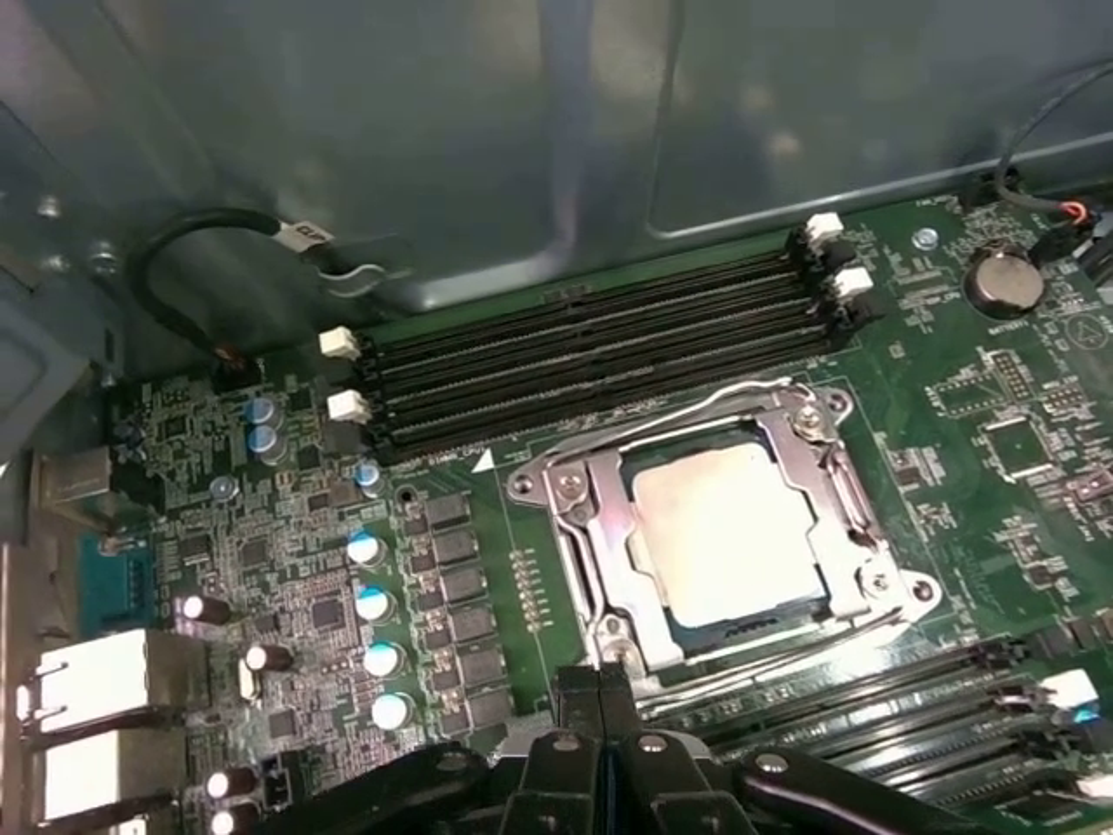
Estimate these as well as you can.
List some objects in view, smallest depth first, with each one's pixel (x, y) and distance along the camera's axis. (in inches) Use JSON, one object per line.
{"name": "cylindrical capacitor", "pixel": [239, 780], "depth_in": 6.2}
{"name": "cylindrical capacitor", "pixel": [390, 712], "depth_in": 6.5}
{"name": "cylindrical capacitor", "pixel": [259, 656], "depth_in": 6.5}
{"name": "cylindrical capacitor", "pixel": [381, 658], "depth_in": 6.6}
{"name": "black RAM slot", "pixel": [988, 654], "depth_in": 6.6}
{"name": "cylindrical capacitor", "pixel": [206, 609], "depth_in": 6.7}
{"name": "cylindrical capacitor", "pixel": [373, 604], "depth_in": 6.8}
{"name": "cylindrical capacitor", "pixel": [364, 548], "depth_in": 7.0}
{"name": "cylindrical capacitor", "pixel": [367, 475], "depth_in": 7.3}
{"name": "cylindrical capacitor", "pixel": [265, 442], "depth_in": 7.5}
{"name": "cylindrical capacitor", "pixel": [258, 411], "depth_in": 7.6}
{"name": "green computer motherboard", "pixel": [979, 446], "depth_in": 7.7}
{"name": "black RAM slot", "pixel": [480, 421], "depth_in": 7.8}
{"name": "black RAM slot", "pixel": [613, 359], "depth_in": 8.0}
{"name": "black RAM slot", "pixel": [637, 324], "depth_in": 8.2}
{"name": "cylindrical capacitor", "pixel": [1000, 282], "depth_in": 8.2}
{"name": "black cable", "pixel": [1023, 200], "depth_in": 8.3}
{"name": "black RAM slot", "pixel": [573, 305], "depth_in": 8.3}

